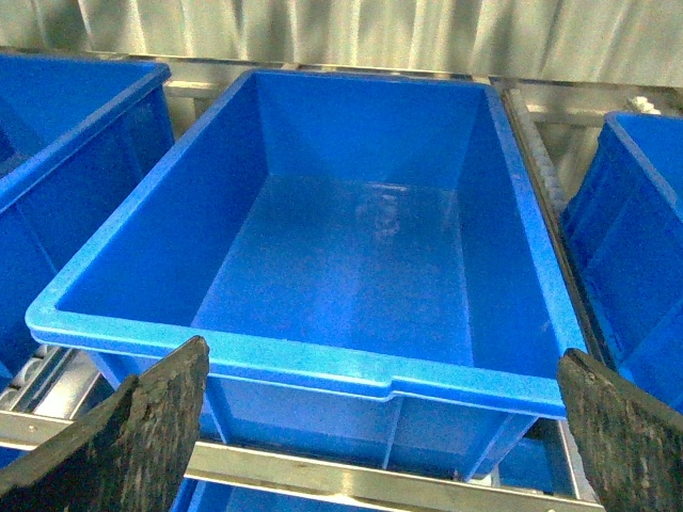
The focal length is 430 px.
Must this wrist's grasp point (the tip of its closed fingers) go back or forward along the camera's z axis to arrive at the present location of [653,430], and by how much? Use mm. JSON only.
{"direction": "back", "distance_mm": 28}

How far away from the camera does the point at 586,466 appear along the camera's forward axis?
9.3cm

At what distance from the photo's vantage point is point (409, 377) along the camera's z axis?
0.767 ft

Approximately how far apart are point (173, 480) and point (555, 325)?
250 millimetres

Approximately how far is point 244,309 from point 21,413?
0.226 meters

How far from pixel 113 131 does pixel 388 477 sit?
49.4cm

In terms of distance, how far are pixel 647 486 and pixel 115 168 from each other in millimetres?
586

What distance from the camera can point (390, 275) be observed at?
55.1 cm

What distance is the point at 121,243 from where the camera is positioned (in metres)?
0.336

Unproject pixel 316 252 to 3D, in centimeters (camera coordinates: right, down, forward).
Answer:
(-3.3, -1.2, 58.7)

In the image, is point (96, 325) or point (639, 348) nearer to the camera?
point (96, 325)

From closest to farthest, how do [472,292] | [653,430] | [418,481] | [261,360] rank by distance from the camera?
[653,430]
[261,360]
[418,481]
[472,292]

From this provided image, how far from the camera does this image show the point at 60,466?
6.0 cm

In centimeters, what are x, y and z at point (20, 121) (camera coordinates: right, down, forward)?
(-53.3, -23.3, 70.3)

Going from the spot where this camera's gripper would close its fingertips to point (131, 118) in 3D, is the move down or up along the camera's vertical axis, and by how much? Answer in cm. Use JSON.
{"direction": "up", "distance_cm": 20.8}

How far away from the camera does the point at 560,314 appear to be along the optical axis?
27.6 cm

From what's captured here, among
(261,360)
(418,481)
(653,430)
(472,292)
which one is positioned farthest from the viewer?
(472,292)

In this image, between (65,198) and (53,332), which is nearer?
(53,332)

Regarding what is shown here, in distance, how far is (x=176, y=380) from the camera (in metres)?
0.086

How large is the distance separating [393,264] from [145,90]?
40.9 centimetres

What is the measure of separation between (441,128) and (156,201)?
17.25 inches

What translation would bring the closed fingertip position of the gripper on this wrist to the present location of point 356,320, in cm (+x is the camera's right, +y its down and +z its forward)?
(1.0, 4.7, 39.1)

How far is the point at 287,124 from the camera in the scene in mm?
676

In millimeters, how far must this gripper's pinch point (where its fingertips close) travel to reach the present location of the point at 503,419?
202

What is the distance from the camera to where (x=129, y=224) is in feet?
1.135

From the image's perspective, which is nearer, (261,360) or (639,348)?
(261,360)

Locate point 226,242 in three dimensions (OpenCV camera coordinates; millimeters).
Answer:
(-152, -24, 569)
